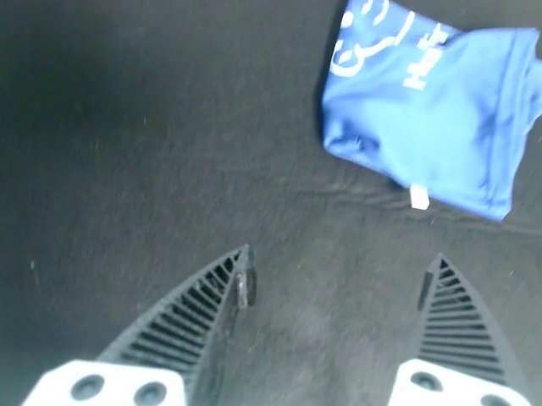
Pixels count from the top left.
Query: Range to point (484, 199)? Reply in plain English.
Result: About 344 mm from the camera.
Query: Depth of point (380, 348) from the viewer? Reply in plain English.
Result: About 322 mm.
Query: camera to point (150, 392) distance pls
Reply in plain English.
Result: 73 mm from the camera.
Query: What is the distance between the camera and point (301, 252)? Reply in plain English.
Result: Estimated at 323 mm.
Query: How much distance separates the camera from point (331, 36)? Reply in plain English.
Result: About 346 mm from the camera.
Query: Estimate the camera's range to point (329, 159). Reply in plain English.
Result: 334 mm or so.
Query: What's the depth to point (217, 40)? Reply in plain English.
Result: Depth: 333 mm.
